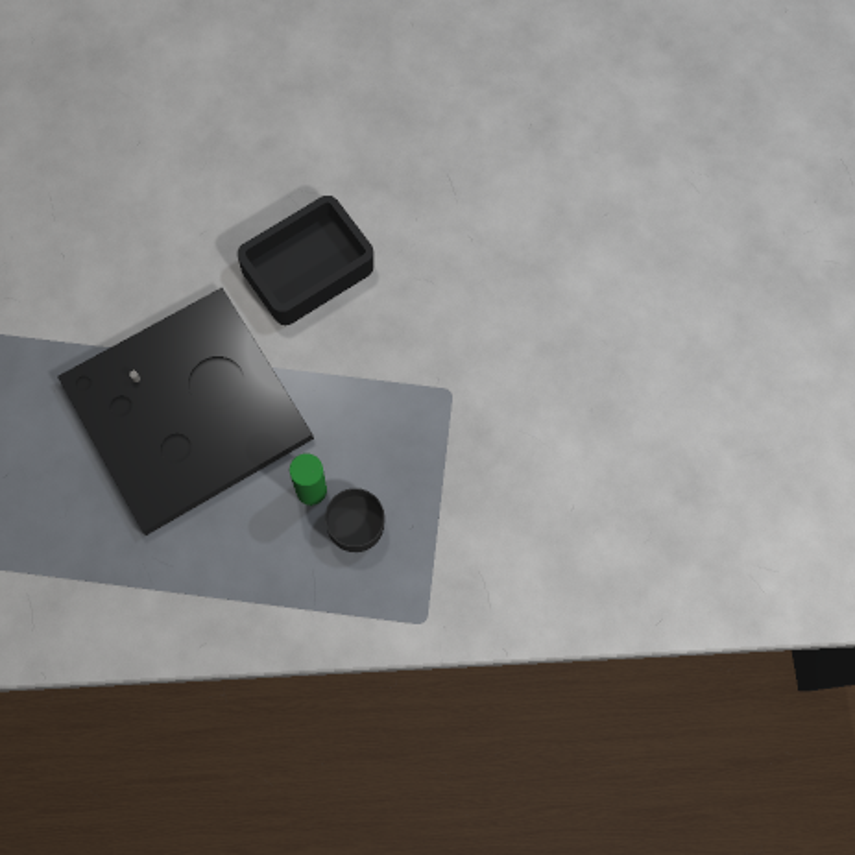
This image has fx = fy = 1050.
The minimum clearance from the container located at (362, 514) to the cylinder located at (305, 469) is 1.0cm.
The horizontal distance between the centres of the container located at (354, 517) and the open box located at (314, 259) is 23.8cm.
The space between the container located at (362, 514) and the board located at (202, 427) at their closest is 5.7cm.
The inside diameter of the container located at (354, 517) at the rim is 4.6cm.
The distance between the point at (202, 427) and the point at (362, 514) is 15.3cm.
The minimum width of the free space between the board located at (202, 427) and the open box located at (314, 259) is 2.3cm.
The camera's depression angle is 73°.
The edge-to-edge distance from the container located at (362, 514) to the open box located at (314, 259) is 16.4cm.
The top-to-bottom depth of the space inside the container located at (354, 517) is 2.2cm.
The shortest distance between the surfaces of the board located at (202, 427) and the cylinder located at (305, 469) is 2.5cm.
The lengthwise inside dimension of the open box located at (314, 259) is 8.9cm.
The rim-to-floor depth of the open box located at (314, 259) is 2.4cm.
